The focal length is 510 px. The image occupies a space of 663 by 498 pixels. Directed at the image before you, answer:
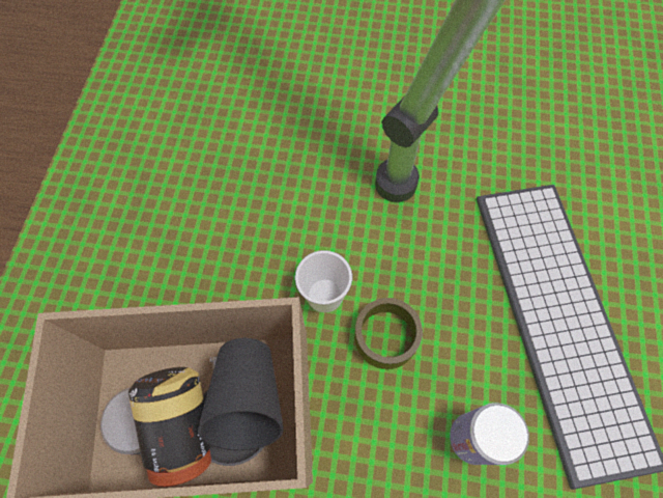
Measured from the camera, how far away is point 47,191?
84.1 cm

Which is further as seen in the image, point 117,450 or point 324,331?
point 324,331

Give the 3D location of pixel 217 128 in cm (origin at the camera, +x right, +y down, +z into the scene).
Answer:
(-20.1, -21.2, 88.9)

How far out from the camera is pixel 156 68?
3.092 feet

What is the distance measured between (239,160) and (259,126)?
0.251 ft

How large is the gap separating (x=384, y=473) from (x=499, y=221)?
0.41m

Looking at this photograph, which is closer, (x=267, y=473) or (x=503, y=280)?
(x=267, y=473)

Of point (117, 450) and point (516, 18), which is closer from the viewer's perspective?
point (117, 450)

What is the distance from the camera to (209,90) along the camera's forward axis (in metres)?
0.92

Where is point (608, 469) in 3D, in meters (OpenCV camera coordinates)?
(0.357, 0.284, 0.653)

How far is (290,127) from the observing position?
888mm

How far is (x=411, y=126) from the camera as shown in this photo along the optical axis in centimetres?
64.8

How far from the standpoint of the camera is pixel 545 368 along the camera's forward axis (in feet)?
2.31

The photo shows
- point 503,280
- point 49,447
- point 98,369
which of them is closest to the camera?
point 49,447

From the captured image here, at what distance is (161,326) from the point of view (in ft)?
2.08

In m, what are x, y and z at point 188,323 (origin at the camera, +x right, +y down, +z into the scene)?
(-0.178, 0.092, 0.630)

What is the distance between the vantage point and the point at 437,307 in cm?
75.7

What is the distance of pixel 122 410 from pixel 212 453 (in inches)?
5.21

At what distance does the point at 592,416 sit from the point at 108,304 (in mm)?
705

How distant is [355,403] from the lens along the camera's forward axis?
2.311 feet

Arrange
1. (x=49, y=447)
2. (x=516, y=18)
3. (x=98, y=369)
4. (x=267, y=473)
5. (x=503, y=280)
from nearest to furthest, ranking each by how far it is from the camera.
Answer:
(x=49, y=447) < (x=267, y=473) < (x=98, y=369) < (x=503, y=280) < (x=516, y=18)

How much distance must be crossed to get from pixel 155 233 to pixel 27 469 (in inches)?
14.91

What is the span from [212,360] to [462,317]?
367 millimetres
